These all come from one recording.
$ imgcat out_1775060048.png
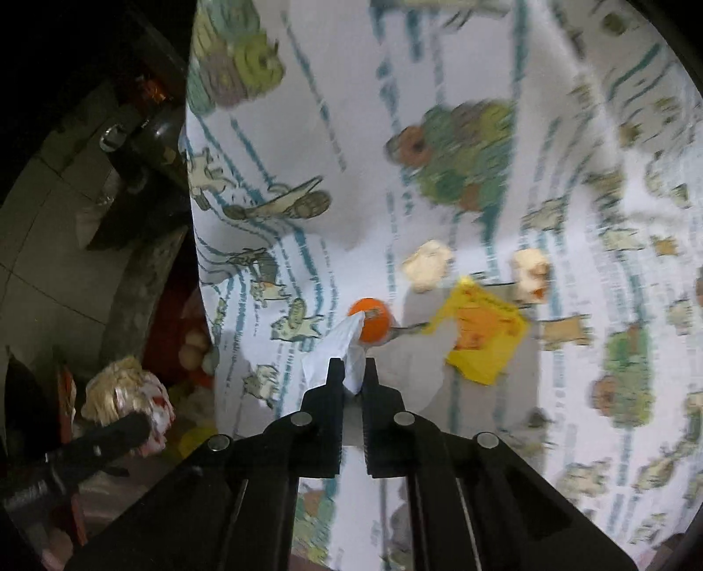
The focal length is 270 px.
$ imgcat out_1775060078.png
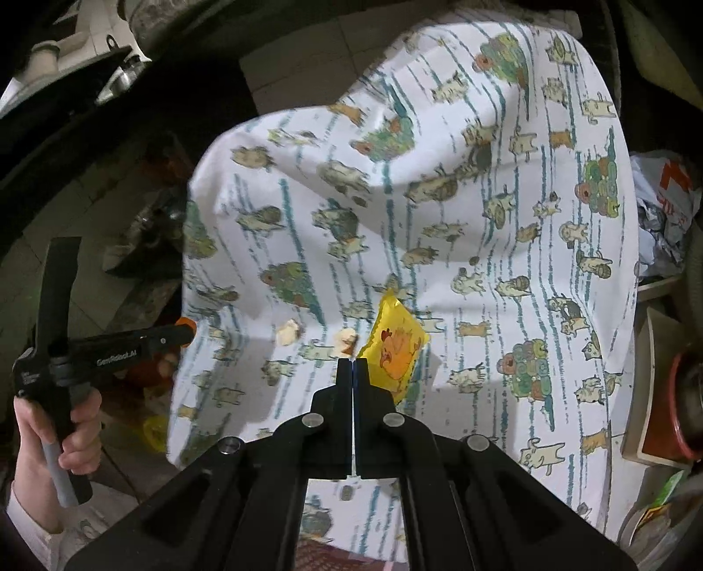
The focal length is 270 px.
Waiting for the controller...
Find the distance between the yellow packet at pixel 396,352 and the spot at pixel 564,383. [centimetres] 22.8
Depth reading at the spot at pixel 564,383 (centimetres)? 21.4
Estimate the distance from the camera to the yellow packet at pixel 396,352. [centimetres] 14.6
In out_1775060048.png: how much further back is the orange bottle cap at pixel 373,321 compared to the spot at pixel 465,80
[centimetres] 9.2
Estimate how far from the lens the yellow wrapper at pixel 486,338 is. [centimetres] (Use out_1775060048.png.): 14.1
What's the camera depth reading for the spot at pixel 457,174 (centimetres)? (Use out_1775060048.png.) 11.8
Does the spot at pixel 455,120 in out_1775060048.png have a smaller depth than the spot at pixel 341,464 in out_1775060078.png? Nope.
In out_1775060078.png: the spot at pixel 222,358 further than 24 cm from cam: Yep.
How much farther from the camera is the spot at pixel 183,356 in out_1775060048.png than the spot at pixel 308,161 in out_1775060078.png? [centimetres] 14.2
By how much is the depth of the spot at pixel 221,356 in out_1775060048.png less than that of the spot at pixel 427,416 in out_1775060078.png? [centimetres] 4.5
